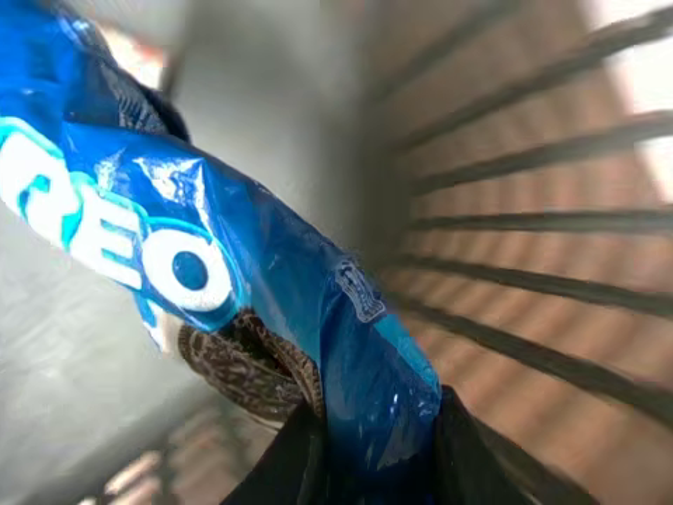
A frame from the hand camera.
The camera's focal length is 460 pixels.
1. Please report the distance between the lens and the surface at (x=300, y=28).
29.3 cm.
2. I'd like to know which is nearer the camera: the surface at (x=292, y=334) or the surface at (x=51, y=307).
The surface at (x=292, y=334).
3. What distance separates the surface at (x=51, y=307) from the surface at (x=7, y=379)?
4.2 cm.
